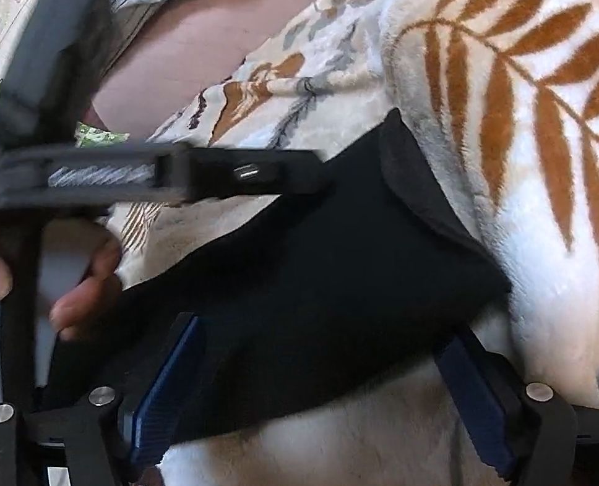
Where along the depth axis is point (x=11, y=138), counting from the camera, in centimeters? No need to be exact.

11 centimeters

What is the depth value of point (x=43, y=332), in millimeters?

138 millimeters

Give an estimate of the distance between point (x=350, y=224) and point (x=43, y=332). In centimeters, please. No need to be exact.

14 centimeters

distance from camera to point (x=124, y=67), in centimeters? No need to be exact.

59 centimeters

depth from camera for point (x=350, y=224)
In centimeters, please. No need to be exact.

14 centimeters

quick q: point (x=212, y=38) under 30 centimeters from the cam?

No

